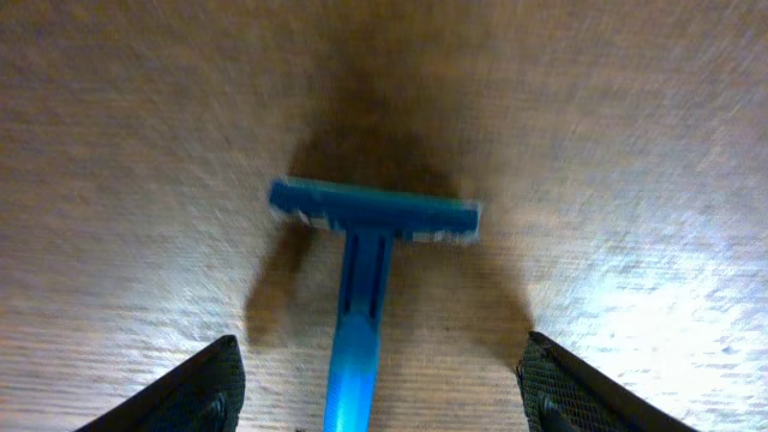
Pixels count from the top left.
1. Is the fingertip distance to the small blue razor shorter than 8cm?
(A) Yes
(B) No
A
